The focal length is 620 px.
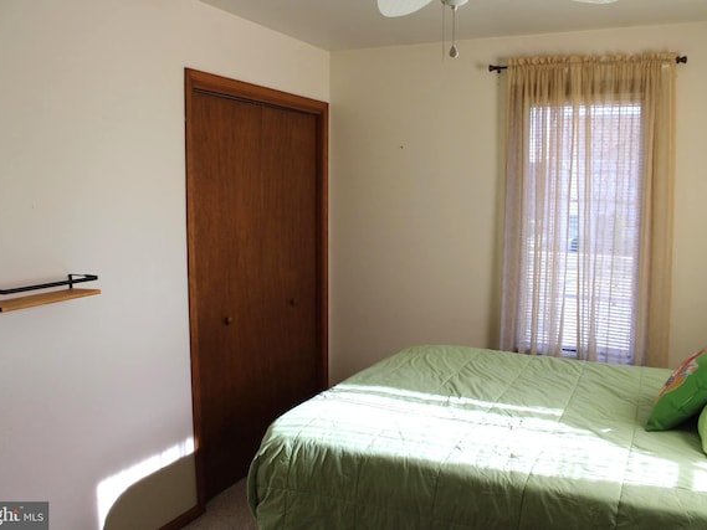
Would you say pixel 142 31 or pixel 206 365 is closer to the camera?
pixel 142 31

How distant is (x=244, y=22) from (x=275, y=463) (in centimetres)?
221

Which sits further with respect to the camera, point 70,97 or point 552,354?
point 552,354

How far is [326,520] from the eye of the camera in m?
2.04

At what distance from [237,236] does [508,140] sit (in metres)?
1.62

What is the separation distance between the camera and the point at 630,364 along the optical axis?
3382 millimetres

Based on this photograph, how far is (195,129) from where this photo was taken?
117 inches

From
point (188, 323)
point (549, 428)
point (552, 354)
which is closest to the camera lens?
point (549, 428)

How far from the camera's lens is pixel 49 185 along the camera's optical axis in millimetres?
2223

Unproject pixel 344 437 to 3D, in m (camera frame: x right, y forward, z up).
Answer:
(-0.03, 2.14, -0.60)

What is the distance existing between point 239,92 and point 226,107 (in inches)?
4.0

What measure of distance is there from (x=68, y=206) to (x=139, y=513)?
4.45 feet

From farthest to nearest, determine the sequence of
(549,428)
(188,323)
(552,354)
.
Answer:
(552,354), (188,323), (549,428)

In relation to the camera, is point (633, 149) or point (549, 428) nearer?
point (549, 428)

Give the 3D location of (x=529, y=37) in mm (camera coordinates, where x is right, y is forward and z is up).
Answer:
(992, 3470, 1279)

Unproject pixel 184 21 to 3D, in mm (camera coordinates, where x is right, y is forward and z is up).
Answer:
(-762, 2802, 1099)

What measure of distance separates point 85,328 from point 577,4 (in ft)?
8.57

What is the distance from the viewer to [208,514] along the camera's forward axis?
10.0ft

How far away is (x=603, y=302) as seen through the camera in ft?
11.2

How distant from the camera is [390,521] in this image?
6.45 feet

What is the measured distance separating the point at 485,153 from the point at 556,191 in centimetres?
48

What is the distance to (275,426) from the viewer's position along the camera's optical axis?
2.27 meters

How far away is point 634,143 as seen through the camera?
129 inches
